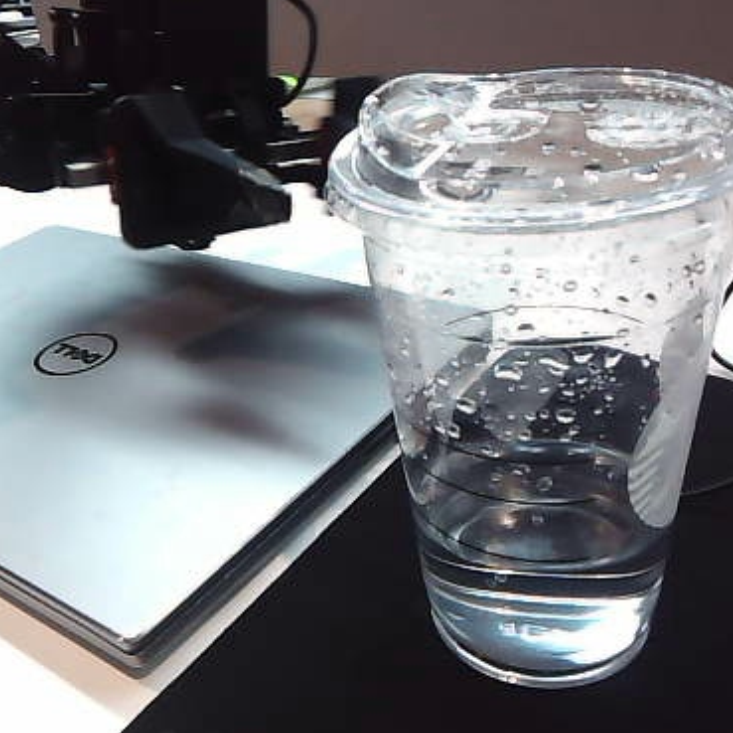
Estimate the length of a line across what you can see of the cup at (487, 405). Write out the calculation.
True size ≈ 14.7 cm
Edges: (431, 608), (580, 70)
Apparent size = √((580 − 431)² + (608 − 70)²) = 558 px
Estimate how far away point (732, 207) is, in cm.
17.0
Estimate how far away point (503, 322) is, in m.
0.185
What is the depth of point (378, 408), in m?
0.359
